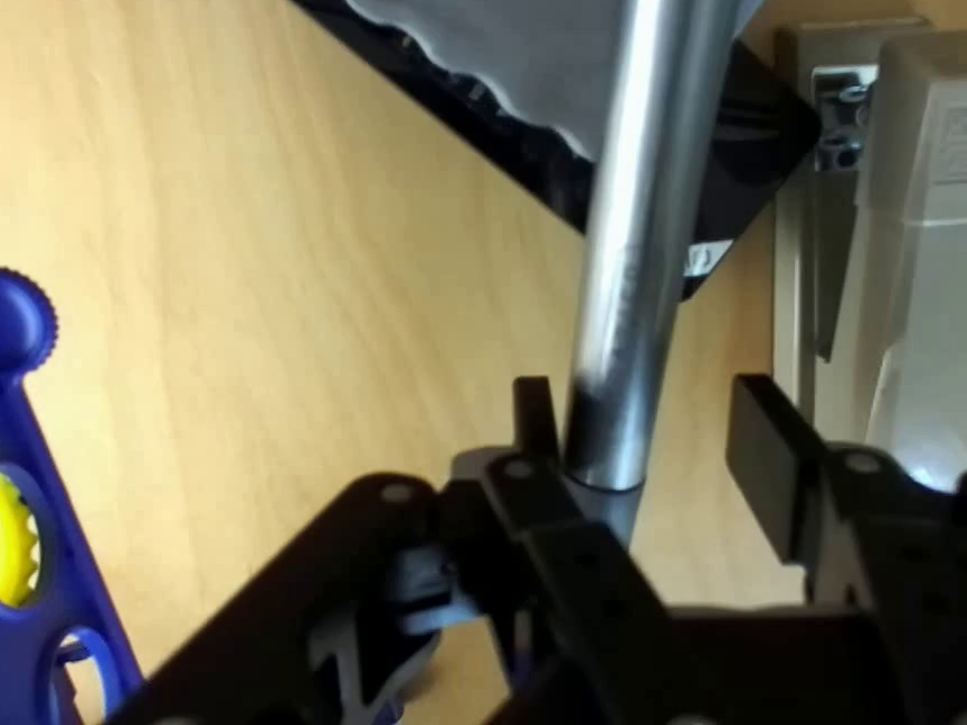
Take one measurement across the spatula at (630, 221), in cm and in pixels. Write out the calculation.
Physical size: about 1.8 cm
Edge pixels: (590, 215), (692, 231)
Apparent size = sqrt((692 - 590)^2 + (231 - 215)^2) = 103 px
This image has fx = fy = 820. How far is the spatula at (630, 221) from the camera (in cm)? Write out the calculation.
Depth = focal length * physical size / apparent size = 820 * 1.8 / 103 = 14.3 cm
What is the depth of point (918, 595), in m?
0.09
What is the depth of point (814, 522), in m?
0.13
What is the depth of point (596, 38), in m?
0.16
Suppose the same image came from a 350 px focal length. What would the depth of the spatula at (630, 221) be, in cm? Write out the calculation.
Depth = focal length * physical size / apparent size = 350 * 1.8 / 103 = 6.1 cm
